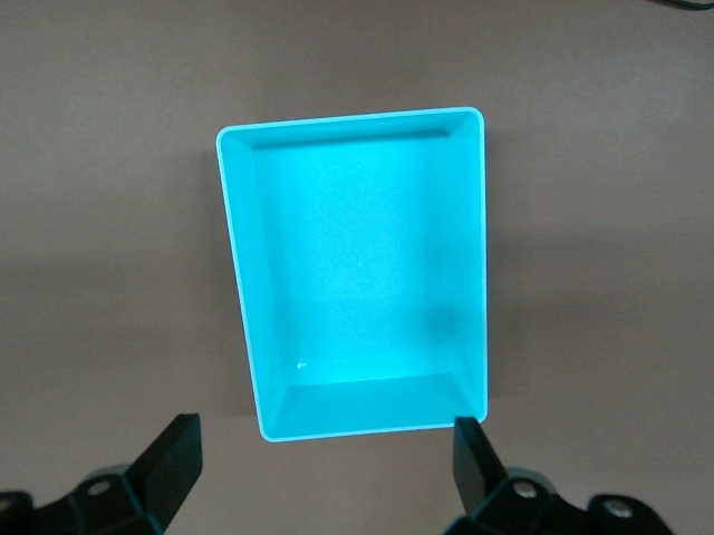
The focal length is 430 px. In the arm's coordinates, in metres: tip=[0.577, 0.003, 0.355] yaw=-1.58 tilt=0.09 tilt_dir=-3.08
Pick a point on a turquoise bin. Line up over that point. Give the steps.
Turquoise bin: pixel (355, 212)
Where the gripper would land: (344, 269)
Gap right in the picture ≈ 0.012 m
Gap up in the picture ≈ 0.059 m
Picture right, in the arm's axes = (cos(yaw), sin(yaw)) = (cos(-1.58), sin(-1.58)) = (-0.009, -1.000)
Picture up, in the arm's axes = (-sin(yaw), cos(yaw)) = (1.000, -0.009)
Move = gap right × picture right + gap up × picture up = 0.012 × (-0.009, -1.000) + 0.059 × (1.000, -0.009) = (0.059, -0.013) m
New position = tip + move = (0.577, 0.003) + (0.059, -0.013) = (0.636, -0.010) m
Distance to move = √(0.059² + (-0.013)²) = 0.060 m
Lined up already (within 0.02 m)? 0.060 ≥ 0.02, so no
